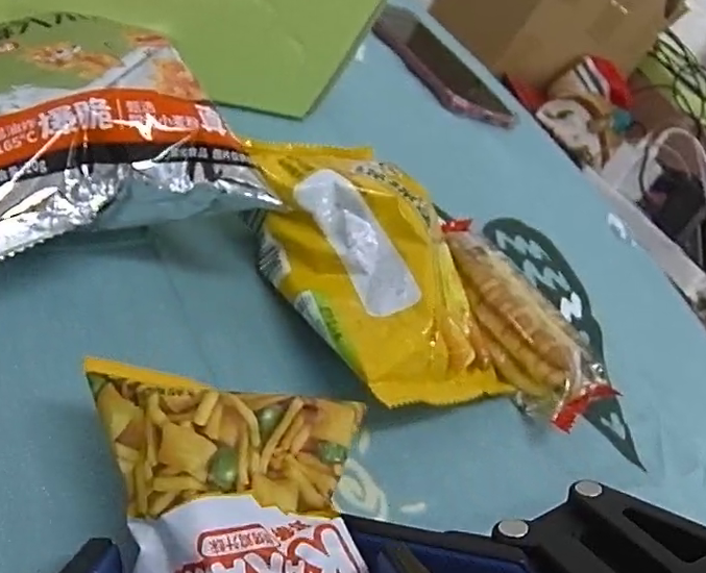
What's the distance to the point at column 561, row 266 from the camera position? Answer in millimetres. Maybe 423 millimetres.
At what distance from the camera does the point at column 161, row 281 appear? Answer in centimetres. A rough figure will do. Somewhere near 24 centimetres.
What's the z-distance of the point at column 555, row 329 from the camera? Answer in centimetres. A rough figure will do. It's 30 centimetres away.
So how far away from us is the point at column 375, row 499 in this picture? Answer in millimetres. Around 221 millimetres.
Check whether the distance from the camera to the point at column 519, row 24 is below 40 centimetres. No.
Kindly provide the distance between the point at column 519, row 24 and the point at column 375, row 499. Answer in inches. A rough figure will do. Close to 33 inches.
